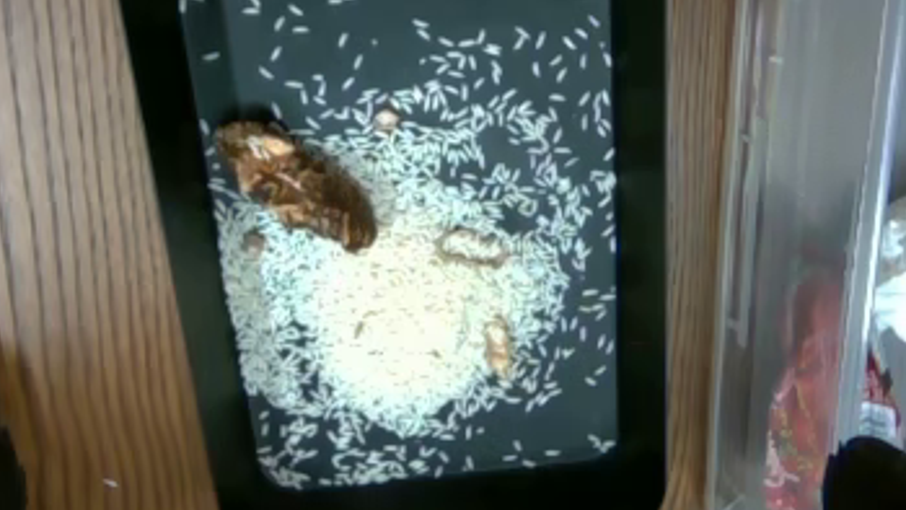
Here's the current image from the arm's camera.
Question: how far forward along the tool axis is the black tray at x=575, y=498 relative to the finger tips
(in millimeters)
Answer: 215 millimeters

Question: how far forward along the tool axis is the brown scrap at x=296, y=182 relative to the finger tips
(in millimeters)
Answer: 221 millimeters

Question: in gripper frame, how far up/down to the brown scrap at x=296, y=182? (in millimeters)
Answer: Down by 75 millimeters

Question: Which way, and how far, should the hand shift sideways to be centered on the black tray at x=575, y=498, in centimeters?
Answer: Right by 7.0 centimeters

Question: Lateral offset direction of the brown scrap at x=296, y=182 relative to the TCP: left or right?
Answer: Left

